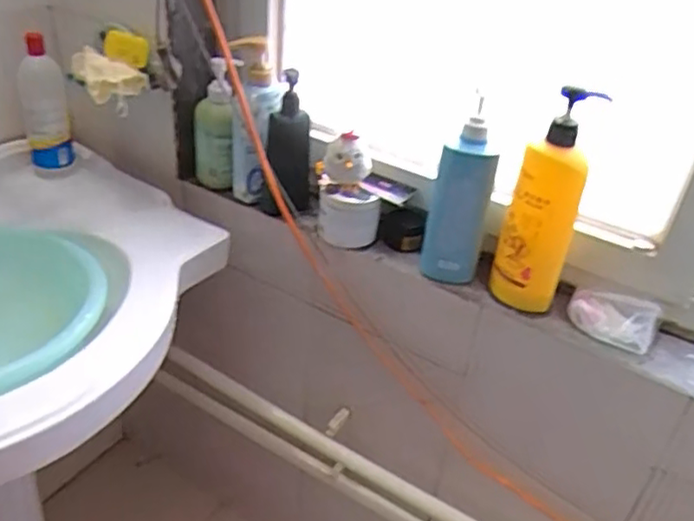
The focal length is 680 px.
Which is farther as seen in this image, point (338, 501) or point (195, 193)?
point (338, 501)

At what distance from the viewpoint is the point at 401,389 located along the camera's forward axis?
3.168 ft

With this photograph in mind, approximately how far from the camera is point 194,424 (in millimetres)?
1461

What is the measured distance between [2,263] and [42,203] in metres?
0.185

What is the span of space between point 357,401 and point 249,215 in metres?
0.329

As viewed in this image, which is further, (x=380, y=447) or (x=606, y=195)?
(x=380, y=447)

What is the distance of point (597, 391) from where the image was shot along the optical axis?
814mm

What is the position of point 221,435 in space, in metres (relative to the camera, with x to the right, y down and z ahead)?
(-0.269, 0.375, 1.449)

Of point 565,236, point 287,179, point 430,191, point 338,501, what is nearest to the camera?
point 565,236

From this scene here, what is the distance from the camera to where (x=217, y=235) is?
3.100 feet

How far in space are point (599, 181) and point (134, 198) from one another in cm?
66.3

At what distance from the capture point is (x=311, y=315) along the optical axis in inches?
40.24

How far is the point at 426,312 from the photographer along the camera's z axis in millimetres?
893

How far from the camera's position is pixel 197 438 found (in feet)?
4.798

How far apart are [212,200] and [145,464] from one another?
0.782 metres

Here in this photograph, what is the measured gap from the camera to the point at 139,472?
152.6cm

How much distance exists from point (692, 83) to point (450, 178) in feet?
0.886

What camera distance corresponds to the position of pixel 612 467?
0.831 meters

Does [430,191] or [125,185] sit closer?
[430,191]

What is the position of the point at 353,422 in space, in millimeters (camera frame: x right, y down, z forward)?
(9, 253, 1055)

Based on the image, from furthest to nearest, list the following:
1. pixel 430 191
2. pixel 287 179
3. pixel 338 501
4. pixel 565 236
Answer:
pixel 338 501 → pixel 287 179 → pixel 430 191 → pixel 565 236

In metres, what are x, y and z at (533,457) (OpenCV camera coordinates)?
(0.246, 0.259, 0.894)

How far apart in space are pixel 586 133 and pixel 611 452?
1.272 ft
